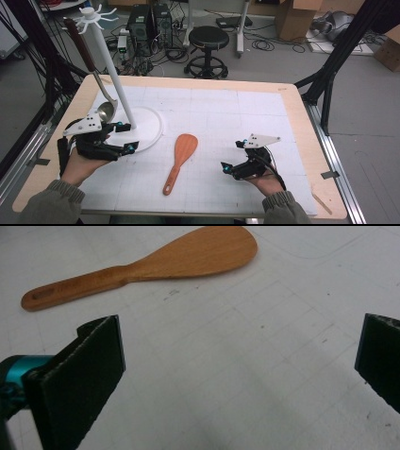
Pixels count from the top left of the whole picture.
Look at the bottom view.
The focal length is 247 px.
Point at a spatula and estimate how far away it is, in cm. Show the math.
Position in the image: (160, 263)
Endpoints: (22, 304), (254, 238)
Size in pixels = √((254 − 22)² + (304 − 238)²) = 241 px
Actual size ≈ 22.1 cm
Distance = focal length × actual size ÷ size in pixels = 247 × 22.1 ÷ 241 = 22.7 cm
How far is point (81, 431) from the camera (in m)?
0.07
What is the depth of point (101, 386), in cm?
7.7
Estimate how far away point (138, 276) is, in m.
0.23
